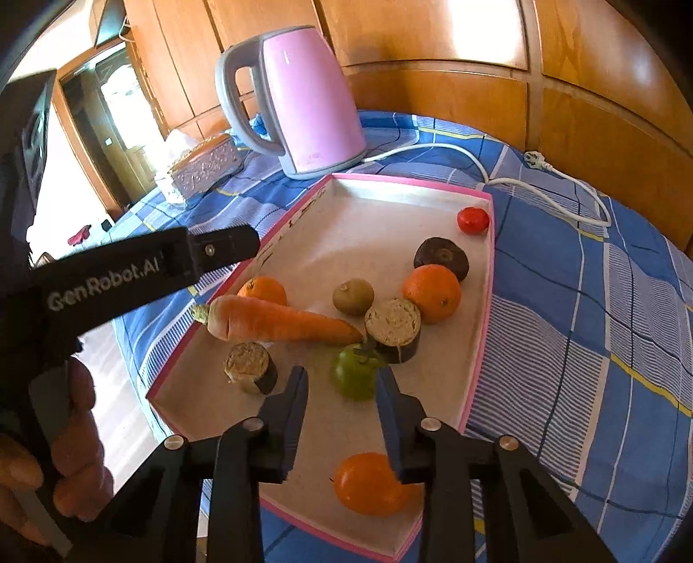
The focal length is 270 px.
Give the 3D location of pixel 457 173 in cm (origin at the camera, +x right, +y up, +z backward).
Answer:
(14.0, 15.3, -26.7)

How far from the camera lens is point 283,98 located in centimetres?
26.8

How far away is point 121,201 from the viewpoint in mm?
2344

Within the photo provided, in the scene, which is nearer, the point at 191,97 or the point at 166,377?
the point at 166,377

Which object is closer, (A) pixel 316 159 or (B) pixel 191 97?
(A) pixel 316 159

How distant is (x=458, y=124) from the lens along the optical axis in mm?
346

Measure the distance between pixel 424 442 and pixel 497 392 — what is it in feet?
0.325

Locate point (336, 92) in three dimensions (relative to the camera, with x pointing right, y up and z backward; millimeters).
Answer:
(-4, 285, -279)

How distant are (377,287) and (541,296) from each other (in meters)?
0.140

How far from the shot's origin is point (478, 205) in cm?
22.3

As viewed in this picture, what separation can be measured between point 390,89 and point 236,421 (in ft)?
1.789

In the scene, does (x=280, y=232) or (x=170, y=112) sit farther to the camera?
(x=170, y=112)

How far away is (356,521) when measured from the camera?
106 millimetres

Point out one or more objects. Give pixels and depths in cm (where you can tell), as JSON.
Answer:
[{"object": "carrot", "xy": [282, 323], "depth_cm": 16.0}, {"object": "dark round fruit", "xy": [442, 258], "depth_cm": 18.4}, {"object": "red tomato", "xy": [473, 220], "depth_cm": 21.0}, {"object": "green apple", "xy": [353, 377], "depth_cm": 13.9}, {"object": "pink-rimmed tray", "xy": [487, 260]}, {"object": "orange-coloured fruit", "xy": [373, 483], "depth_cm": 10.0}]

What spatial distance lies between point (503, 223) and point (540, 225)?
43mm

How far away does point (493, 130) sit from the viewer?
31.7 centimetres

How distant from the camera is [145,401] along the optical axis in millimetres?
195

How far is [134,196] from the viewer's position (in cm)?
248.1
